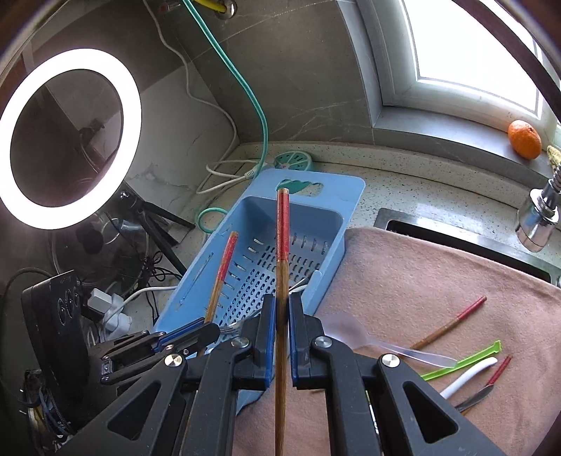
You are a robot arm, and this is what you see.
Operator: how much behind the spot at 132,347 is the spot at 160,324
I need it in cm.
Robot: 11.9
Operator: So how far away from us is the spot at 270,267 in this picture (cm)?
Robot: 33.3
Operator: Is the spot at 302,351 more remote from the camera than the spot at 403,242?
Robot: No.
Operator: The spot at 293,225 is how far from the camera (cm)?
Robot: 32.3
Operator: How far away does the spot at 144,163 sit from the point where this was shot (cm)?
Robot: 35.7
